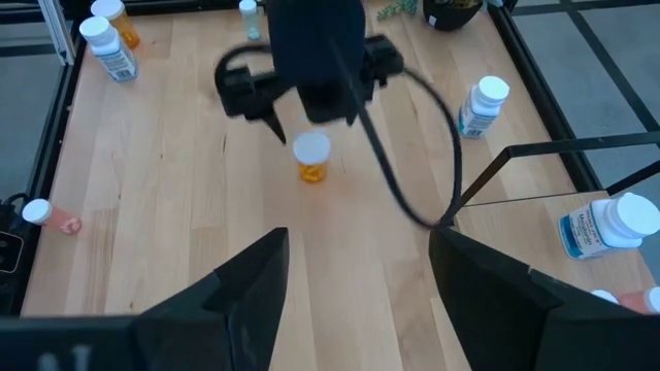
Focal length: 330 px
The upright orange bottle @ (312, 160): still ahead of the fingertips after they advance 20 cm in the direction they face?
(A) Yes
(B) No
(A) Yes
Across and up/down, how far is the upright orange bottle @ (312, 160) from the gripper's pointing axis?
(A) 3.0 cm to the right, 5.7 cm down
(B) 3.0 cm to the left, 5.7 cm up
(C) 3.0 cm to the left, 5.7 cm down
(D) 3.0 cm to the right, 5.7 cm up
(C) 3.0 cm to the left, 5.7 cm down
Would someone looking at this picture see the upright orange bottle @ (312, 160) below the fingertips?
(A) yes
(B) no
(B) no
